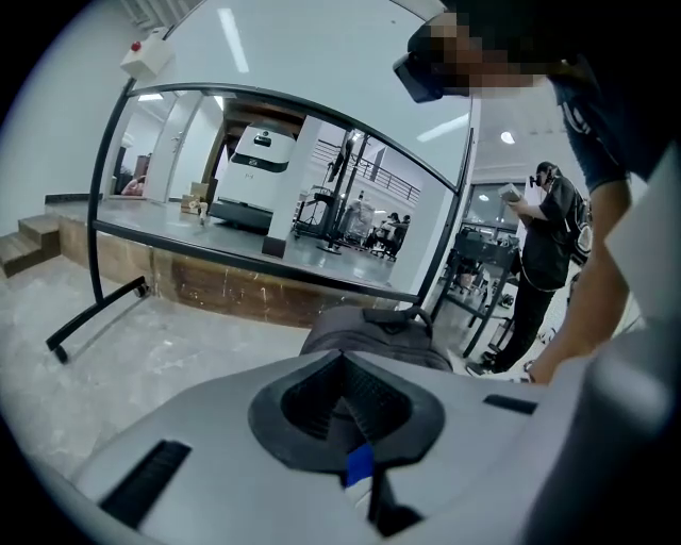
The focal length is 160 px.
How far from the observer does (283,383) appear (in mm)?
63

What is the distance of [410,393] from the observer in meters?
0.057

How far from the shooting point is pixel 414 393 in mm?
57

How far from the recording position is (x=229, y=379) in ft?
0.196

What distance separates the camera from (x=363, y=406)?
3.17 inches

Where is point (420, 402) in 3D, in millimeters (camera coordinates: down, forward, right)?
(55, 52, 33)

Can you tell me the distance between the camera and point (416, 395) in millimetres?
56

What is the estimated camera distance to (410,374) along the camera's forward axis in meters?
0.071

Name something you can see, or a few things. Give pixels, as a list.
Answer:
- black metal rack (106, 181)

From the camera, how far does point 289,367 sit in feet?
0.254

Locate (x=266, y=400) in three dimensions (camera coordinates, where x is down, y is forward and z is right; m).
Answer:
(0.052, 0.052, -0.030)
